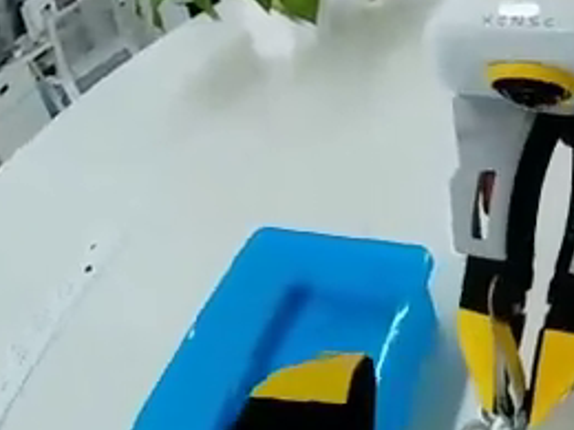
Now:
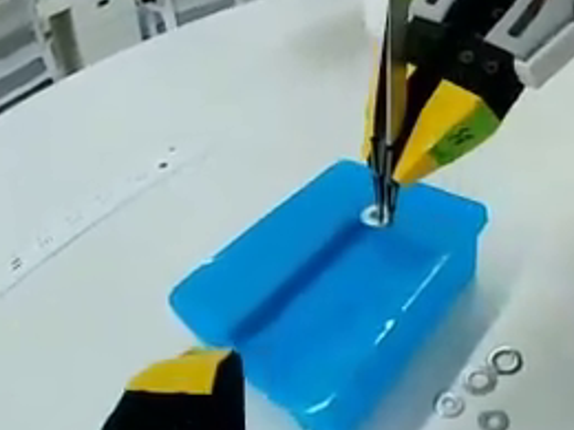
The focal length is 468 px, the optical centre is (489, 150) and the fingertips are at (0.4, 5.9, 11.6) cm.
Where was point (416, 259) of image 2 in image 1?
[371, 319]
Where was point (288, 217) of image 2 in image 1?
[224, 304]
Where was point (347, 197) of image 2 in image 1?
[279, 267]
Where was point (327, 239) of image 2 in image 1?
[270, 319]
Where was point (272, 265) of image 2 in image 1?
[222, 367]
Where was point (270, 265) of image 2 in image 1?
[219, 368]
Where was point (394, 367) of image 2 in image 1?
out of view
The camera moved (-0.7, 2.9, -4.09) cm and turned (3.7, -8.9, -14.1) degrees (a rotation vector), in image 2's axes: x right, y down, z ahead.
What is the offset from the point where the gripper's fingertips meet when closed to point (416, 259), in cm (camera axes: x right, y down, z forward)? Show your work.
Match in image 1: (371, 319)
Lens distortion: too large to triangulate
Depth by eye ≈ 31.4 cm
Right of the camera ≈ -5.1 cm
Down from the camera ≈ 7.5 cm
From the fingertips = (right, down, depth) − fingertips = (-5.1, 7.5, 31.4) − (0.4, 5.9, 11.6) = (-5.5, 1.6, 19.8) cm
Is that point where the fingertips would close? no
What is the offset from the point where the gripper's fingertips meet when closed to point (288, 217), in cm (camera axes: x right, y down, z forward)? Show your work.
Match in image 1: (224, 304)
Lens distortion: too large to triangulate
Depth by eye ≈ 28.4 cm
Right of the camera ≈ -13.2 cm
Down from the camera ≈ 4.4 cm
From the fingertips = (right, down, depth) − fingertips = (-13.2, 4.4, 28.4) − (0.4, 5.9, 11.6) = (-13.6, -1.5, 16.8) cm
Is that point where the fingertips would close? no
